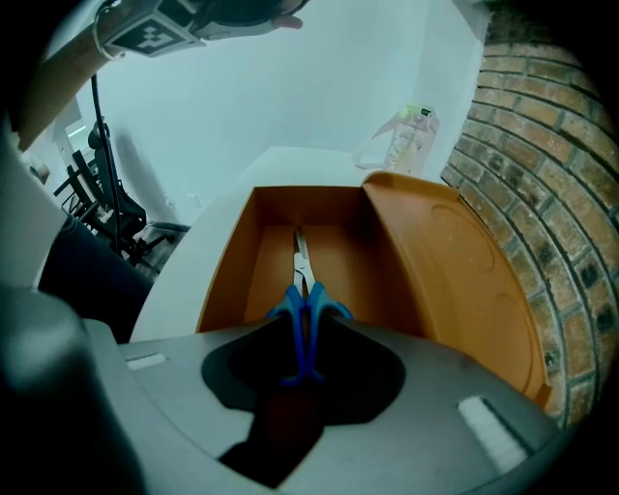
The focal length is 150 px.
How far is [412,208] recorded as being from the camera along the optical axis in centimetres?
11.6

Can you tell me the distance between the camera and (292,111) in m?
0.399

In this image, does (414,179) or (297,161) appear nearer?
(414,179)

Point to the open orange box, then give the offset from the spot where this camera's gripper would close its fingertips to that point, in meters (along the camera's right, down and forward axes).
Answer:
(232,261), offset (-0.049, -0.040, -0.006)

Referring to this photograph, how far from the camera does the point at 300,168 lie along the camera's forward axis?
30.8 cm

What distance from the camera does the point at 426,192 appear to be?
13.2cm

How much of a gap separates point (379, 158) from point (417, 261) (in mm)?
410

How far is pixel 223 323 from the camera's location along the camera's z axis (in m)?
0.094

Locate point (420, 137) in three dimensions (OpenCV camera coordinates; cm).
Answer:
(22.4, -21.4, 20.9)

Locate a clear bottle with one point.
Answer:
[411, 135]

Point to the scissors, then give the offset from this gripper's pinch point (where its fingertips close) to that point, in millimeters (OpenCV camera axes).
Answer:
(303, 281), offset (2, -19, 24)

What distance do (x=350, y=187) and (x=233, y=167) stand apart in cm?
67.8

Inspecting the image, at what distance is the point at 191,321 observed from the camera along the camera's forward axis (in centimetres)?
10.5

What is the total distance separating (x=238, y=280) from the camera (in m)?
0.109

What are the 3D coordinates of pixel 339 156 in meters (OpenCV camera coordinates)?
(0.092, -0.260, 0.384)

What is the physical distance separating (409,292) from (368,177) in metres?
0.111

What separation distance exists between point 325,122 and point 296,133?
112 mm

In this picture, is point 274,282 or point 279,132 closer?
point 274,282

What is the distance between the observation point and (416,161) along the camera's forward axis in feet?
0.811

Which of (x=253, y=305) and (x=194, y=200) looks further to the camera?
(x=194, y=200)
